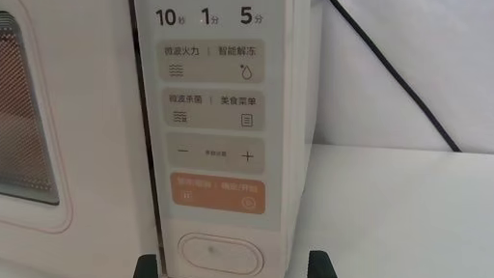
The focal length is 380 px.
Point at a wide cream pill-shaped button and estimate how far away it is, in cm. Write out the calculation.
Position in the image: (220, 253)
Edge pixels: (179, 247), (263, 261)
Size in the image = √((263 - 179)² + (261 - 247)²) = 85 px
Actual size ≈ 5.7 cm
Distance from the camera = focal length × actual size / size in the image = 380 × 5.7 / 85 = 25.5 cm
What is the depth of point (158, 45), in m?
0.205
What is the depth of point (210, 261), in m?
0.253
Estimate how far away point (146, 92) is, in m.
0.218
